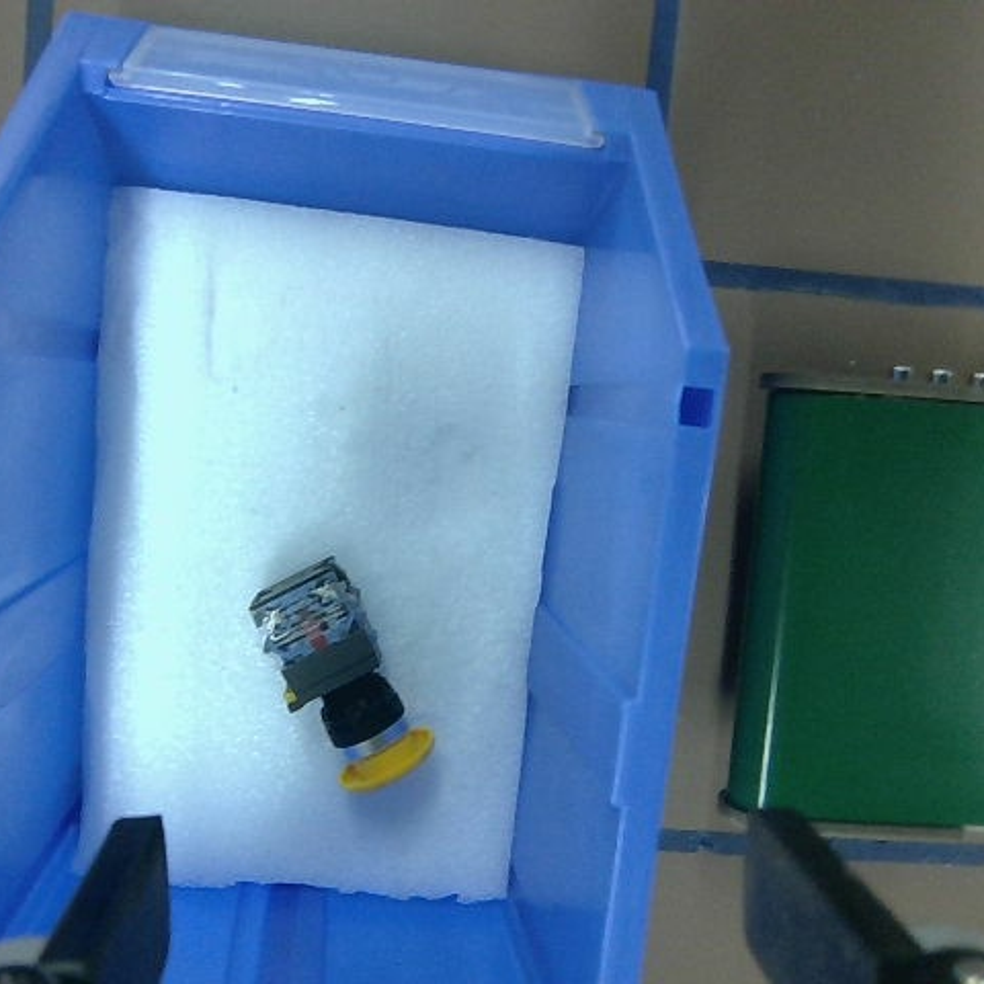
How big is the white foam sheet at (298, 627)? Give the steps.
Actual span: about 25.2 cm
Edges: (267, 880), (349, 216)
Apparent span = sqrt((349 - 267)^2 + (880 - 216)^2) = 669 px
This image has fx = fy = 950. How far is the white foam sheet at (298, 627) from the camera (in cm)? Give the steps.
Distance from the camera = focal length * actual span / apparent span = 950 * 25.2 / 669 = 35.8 cm
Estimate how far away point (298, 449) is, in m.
0.350
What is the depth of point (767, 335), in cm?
38.2
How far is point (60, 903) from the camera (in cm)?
34.5
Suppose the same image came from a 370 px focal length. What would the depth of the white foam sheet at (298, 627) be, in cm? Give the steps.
Distance from the camera = focal length * actual span / apparent span = 370 * 25.2 / 669 = 13.9 cm
